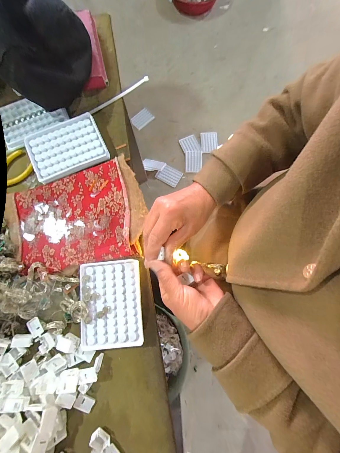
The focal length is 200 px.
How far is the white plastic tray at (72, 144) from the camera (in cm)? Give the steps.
Edge pixels: (31, 162), (101, 134)
Real size ≈ 13.7 cm
Apparent size = √((101 - 31)² + (162 - 134)²) = 75 px
Distance = focal length × real size / apparent size = 200 × 13.7 / 75 = 36.5 cm
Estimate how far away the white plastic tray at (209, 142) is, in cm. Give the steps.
Edge pixels: (209, 132), (209, 153)
Real size ≈ 12.0 cm
Apparent size = 153 - 132 = 21 px
Distance = focal length × real size / apparent size = 200 × 12.0 / 21 = 114.3 cm
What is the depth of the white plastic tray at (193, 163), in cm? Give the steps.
Edge pixels: (193, 151), (193, 173)
Real size ≈ 12.5 cm
Apparent size = 173 - 151 = 22 px
Distance = focal length × real size / apparent size = 200 × 12.5 / 22 = 113.6 cm
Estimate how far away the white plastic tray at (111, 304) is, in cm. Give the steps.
Edge pixels: (111, 260), (111, 349)
Real size ≈ 14.0 cm
Apparent size = 349 - 260 = 89 px
Distance = focal length × real size / apparent size = 200 × 14.0 / 89 = 31.5 cm
